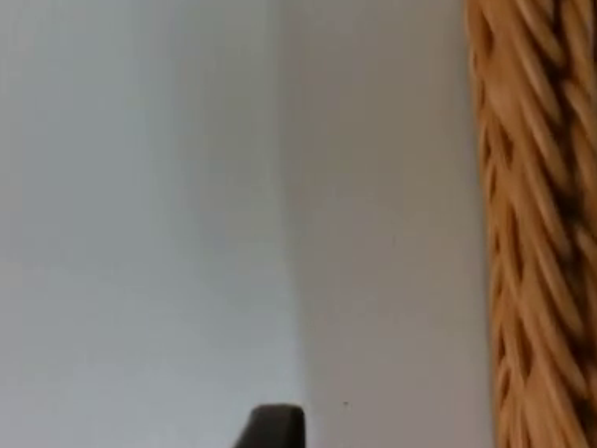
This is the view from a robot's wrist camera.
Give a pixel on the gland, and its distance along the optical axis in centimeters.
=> Not in view.
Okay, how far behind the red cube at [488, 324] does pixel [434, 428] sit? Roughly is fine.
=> Not in frame.
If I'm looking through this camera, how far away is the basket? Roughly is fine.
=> Approx. 17 cm.
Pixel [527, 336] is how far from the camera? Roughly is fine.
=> Approx. 17 cm.
